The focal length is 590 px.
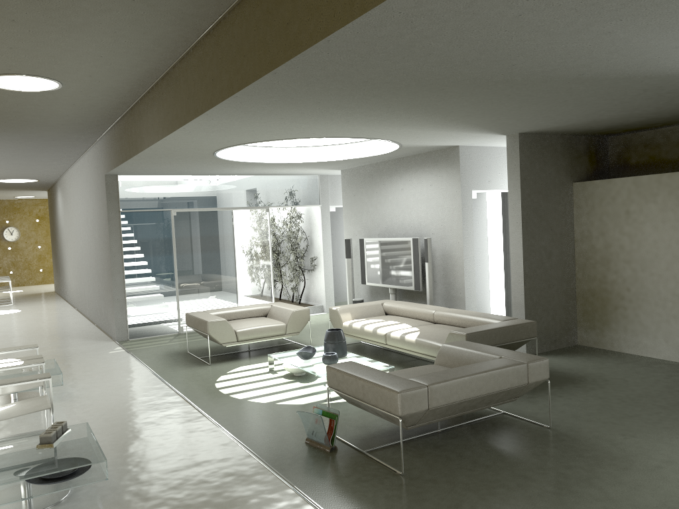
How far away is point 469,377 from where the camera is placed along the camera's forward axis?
423cm

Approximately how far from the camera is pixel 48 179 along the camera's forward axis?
1569 cm

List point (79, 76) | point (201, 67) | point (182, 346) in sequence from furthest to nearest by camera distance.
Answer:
point (182, 346)
point (79, 76)
point (201, 67)

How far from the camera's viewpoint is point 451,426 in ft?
15.8

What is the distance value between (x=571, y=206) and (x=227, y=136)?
14.5 feet

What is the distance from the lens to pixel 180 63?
543cm

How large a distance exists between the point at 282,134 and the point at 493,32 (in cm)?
340

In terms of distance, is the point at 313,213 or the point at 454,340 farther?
the point at 313,213

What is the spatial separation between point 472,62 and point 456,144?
4.10 metres

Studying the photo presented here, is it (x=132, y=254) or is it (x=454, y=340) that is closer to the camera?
(x=454, y=340)

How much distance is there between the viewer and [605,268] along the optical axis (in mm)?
7225

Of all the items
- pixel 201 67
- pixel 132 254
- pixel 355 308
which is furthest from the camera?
pixel 132 254

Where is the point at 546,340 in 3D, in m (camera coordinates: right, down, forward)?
(2.59, 1.08, 7.35)

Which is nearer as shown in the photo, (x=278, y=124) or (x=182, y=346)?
(x=278, y=124)

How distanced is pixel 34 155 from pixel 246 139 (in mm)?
6575

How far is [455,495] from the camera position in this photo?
3.64 m

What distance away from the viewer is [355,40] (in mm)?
3192

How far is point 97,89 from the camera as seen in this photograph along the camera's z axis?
6.34m

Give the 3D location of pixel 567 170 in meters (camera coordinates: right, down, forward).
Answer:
(2.90, -1.07, 7.48)

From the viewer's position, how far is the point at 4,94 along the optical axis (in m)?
6.37

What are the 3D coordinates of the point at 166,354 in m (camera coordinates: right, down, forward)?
(-2.45, 1.42, 8.34)

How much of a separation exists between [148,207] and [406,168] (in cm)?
430

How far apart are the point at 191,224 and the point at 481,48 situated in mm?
7468
